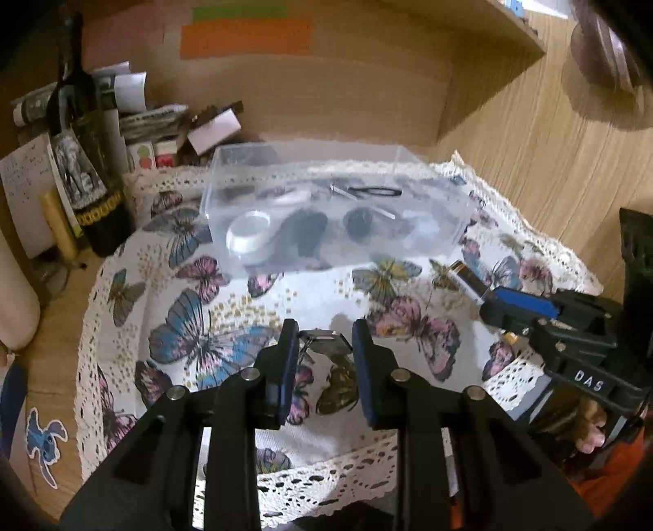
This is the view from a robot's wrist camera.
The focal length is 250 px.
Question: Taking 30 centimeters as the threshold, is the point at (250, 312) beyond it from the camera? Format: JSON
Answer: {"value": false}

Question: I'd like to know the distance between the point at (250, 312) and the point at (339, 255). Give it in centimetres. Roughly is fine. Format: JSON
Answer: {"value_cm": 9}

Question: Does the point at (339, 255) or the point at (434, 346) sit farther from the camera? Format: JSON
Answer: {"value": "point at (339, 255)"}

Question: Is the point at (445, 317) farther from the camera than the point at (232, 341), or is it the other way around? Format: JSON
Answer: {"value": "point at (445, 317)"}

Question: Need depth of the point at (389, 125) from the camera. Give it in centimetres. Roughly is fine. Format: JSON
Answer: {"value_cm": 44}

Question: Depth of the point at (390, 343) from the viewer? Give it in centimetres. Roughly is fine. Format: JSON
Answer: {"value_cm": 18}

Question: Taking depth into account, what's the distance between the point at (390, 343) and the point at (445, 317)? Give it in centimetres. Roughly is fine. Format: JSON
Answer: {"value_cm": 6}

